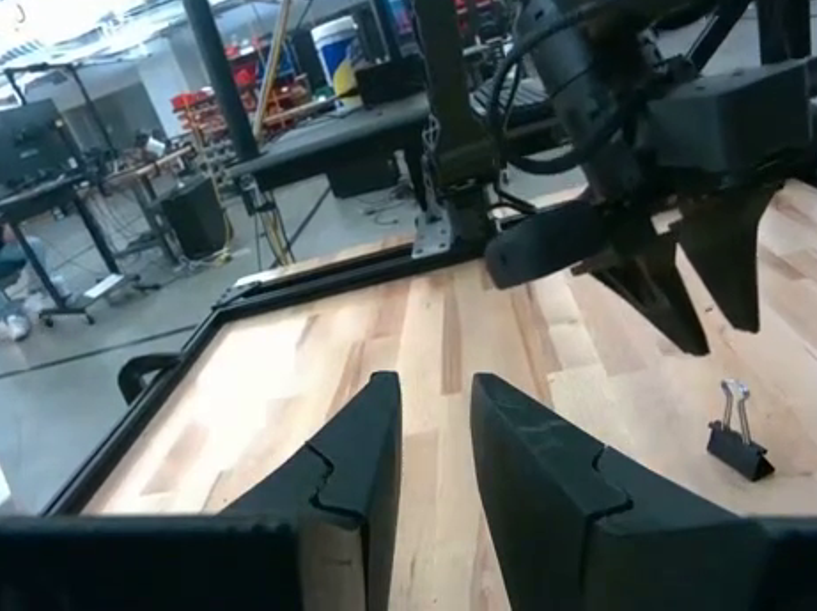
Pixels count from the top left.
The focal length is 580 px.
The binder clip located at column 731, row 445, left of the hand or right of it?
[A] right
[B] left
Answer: A
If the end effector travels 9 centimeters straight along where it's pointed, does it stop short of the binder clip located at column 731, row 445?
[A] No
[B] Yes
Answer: B
